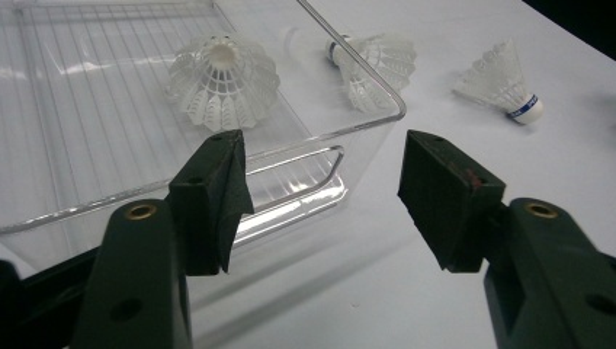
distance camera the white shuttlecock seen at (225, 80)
approx. 226 millimetres

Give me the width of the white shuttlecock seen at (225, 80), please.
approx. 66 millimetres

